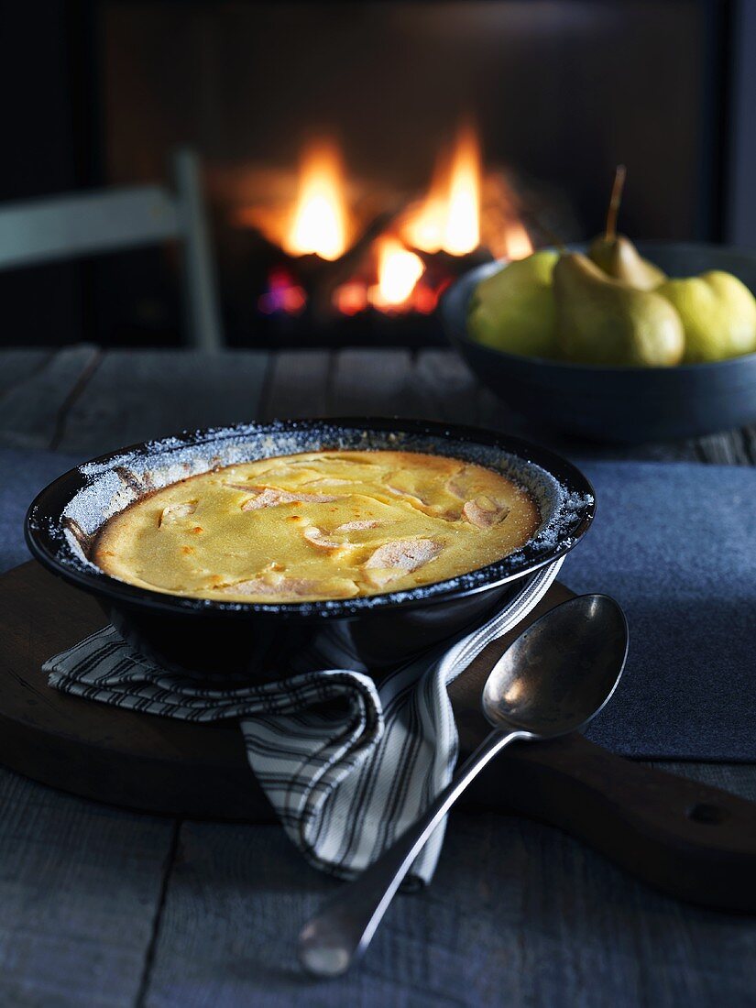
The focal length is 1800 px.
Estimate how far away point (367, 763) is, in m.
0.75
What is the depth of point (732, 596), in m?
0.95
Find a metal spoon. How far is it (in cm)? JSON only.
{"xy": [516, 709], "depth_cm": 77.4}
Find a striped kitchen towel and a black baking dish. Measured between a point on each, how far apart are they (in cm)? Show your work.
Striped kitchen towel: at (322, 733), depth: about 75.1 cm
Black baking dish: at (295, 623), depth: about 73.3 cm
Gap in the image plane: about 4.8 cm
Depth gap = 75.1 - 73.3 = 1.8 cm
Straight-line distance = sqrt(gap in the image plane^2 + depth gap^2) = sqrt(4.8^2 + 1.8^2) = 5.1 cm
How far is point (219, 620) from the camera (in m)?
0.74
